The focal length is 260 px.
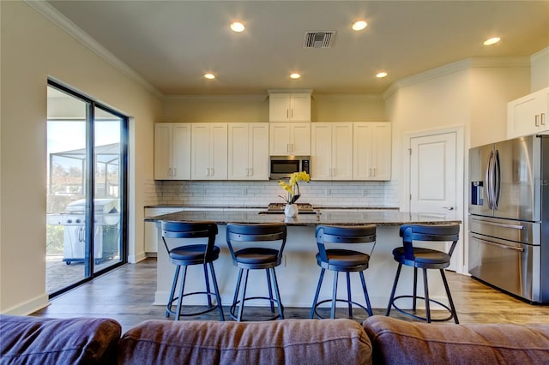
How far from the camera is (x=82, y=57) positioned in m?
3.14

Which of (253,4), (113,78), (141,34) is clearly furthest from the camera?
(113,78)

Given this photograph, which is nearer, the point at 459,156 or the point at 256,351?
the point at 256,351

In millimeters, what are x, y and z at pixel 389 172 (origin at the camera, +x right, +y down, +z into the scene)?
(2113, -181, 4801)

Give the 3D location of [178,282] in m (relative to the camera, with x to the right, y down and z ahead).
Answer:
(-1.01, 1.06, 2.78)

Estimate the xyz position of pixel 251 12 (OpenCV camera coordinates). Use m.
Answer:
(-0.23, -1.74, 2.68)

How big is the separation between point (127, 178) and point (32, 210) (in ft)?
5.91

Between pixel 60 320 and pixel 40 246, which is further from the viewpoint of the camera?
pixel 40 246

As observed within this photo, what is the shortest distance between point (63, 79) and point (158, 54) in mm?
1171

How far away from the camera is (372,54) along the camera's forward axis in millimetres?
3541

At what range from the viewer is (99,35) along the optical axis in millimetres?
3090

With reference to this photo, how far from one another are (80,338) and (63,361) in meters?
0.05

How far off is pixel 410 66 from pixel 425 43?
0.66 m

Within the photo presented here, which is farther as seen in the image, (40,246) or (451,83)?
(451,83)

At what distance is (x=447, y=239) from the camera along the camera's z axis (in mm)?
2174

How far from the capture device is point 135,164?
4305 millimetres

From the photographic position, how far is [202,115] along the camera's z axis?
532cm

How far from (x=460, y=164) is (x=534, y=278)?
164cm

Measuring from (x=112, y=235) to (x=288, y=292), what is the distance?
2941mm

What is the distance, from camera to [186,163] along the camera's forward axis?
4.98 m

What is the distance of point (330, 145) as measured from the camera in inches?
192

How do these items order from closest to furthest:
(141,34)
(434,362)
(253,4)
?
(434,362)
(253,4)
(141,34)

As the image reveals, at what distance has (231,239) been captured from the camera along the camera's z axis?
2268mm
